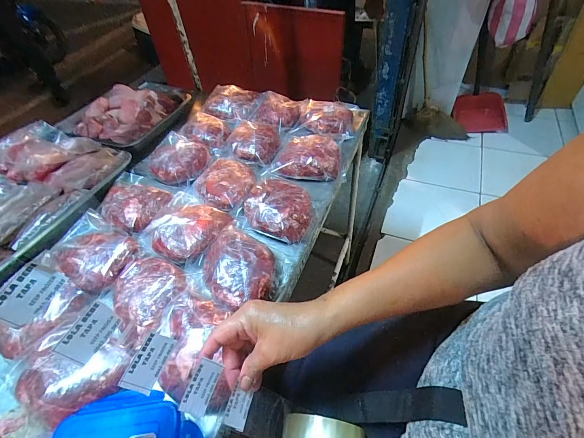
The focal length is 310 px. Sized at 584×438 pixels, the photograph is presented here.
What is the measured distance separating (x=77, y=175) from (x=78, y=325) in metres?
0.50

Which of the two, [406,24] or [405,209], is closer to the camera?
[406,24]

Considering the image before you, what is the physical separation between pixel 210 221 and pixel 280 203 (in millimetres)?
127

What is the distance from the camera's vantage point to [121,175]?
0.66 m

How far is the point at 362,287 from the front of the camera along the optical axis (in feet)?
1.08

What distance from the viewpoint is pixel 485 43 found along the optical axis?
162.4 centimetres

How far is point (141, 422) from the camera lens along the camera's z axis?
0.33 m

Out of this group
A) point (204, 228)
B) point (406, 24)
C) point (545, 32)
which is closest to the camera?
point (204, 228)

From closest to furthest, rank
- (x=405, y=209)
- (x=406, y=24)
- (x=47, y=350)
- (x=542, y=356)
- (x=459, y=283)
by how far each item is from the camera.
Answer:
(x=542, y=356)
(x=459, y=283)
(x=47, y=350)
(x=406, y=24)
(x=405, y=209)

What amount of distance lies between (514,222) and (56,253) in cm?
65.1

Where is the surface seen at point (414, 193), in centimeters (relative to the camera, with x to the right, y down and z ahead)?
(61.3, -12.6, 152.8)

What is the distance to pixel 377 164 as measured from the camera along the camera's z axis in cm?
181.0

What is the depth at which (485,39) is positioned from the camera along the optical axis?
1.63 m

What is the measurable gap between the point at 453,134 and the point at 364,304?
2.06m

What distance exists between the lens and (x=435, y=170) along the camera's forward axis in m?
1.66

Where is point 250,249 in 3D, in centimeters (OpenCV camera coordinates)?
(-6.6, 4.7, 48.0)

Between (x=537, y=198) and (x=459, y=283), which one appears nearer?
(x=537, y=198)

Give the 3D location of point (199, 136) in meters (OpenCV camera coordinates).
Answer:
(-0.216, -0.193, 0.715)

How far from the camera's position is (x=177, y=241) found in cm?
50.5

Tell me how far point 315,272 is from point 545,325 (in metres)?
1.18

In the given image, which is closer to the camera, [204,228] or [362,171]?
[204,228]

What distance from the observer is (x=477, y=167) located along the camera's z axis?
1.61 metres

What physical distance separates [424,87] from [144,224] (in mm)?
1683
